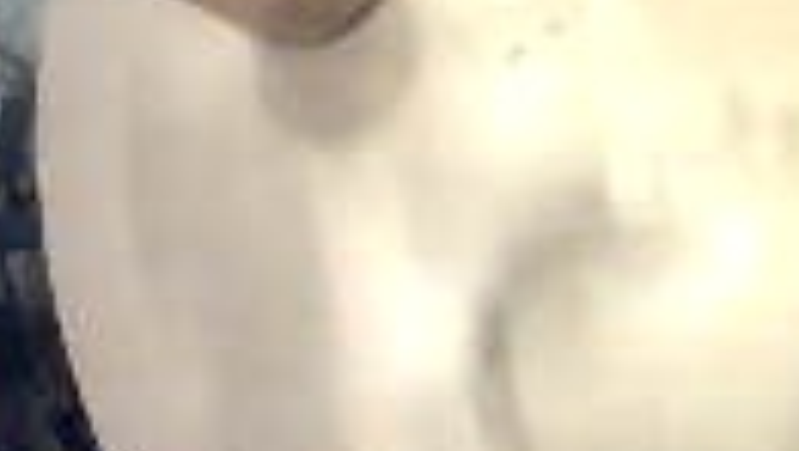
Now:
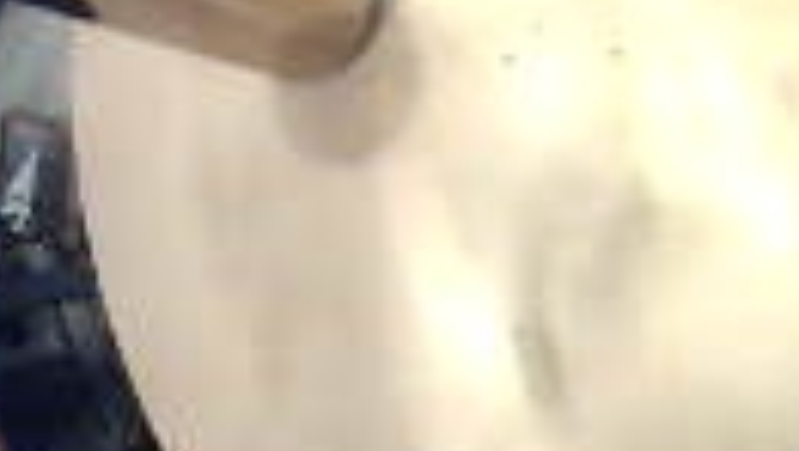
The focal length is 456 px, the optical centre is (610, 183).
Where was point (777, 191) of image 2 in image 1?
[763, 224]
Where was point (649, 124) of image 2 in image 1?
[642, 141]
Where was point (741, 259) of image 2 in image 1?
[720, 288]
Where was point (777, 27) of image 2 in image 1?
[780, 59]
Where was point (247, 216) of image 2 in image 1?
[209, 185]
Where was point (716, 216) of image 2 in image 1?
[700, 242]
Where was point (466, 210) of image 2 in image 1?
[442, 207]
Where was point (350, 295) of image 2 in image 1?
[308, 283]
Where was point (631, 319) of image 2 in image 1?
[601, 340]
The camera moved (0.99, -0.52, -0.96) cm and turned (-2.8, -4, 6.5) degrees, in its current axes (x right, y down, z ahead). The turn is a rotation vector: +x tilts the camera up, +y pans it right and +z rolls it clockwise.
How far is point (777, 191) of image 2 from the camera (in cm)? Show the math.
In image 1: (763, 224)
Lens distortion: small
Corrected for the turn = (763, 224) rotated by (2.8, 4, -6.5) degrees = (801, 183)
Parallax in x = 801 − 777 = 24 px
Pixels from centre = 801 − 610 = 191 px
Depth = (focal length × move right − pixels from centre × move ahead) / parallax = (456 × 0.99 − 191 × (-0.96)) / 24 = (451.44 − (-183.36)) / 24 = 634.8 / 24 = 26.4 cm
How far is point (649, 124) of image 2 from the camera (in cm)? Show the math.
In image 1: (642, 141)
Lens distortion: small
Corrected for the turn = (642, 141) rotated by (2.8, 4, -6.5) degrees = (668, 113)
Parallax in x = 668 − 649 = 19 px
Pixels from centre = 668 − 610 = 58 px
Depth = (focal length × move right − pixels from centre × move ahead) / parallax = (456 × 0.99 − 58 × (-0.96)) / 19 = (451.44 − (-55.68)) / 19 = 507.12 / 19 = 26.7 cm
